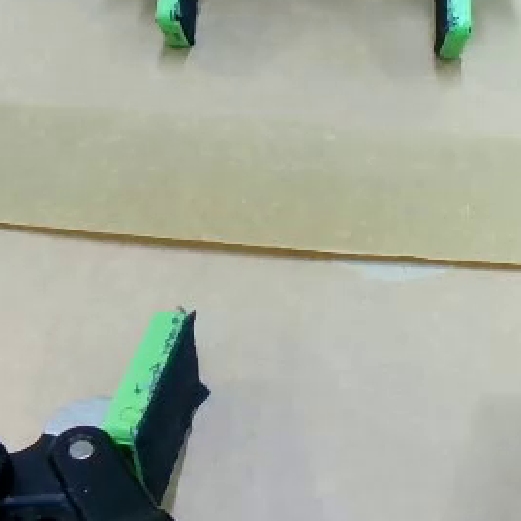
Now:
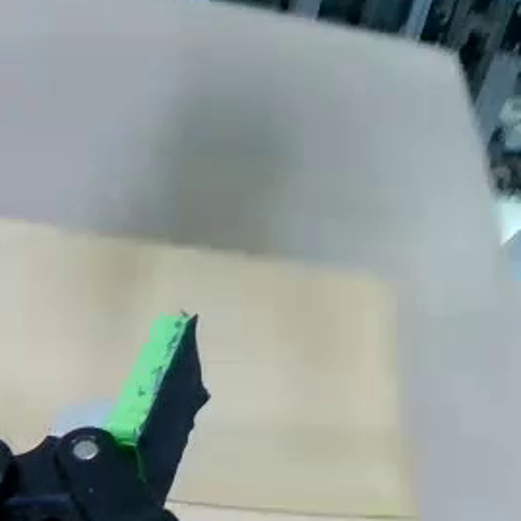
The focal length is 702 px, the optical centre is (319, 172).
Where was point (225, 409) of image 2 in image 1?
[410, 161]
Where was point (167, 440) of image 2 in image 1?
on the gripper
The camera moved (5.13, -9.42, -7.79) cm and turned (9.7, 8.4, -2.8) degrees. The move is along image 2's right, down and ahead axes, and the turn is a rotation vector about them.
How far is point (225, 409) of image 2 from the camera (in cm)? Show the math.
In image 1: (410, 161)
Lens distortion: too large to triangulate
Depth ≈ 41.6 cm
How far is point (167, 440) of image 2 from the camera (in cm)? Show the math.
In image 1: it moves with the camera, so can't triangulate
Depth ≈ 11.2 cm
